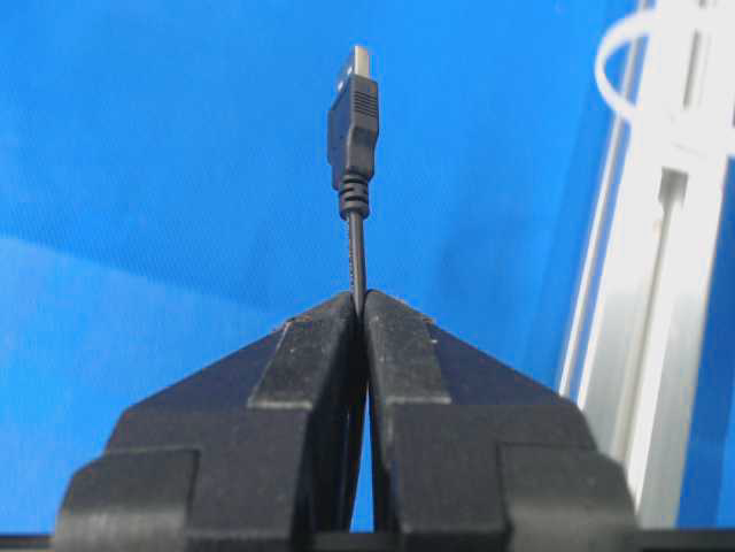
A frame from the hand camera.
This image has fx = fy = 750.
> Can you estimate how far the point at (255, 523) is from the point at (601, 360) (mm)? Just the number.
156
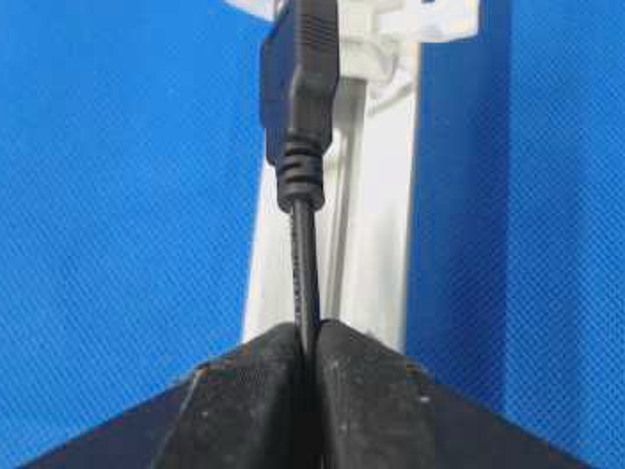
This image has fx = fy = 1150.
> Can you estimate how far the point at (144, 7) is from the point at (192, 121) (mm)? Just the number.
33
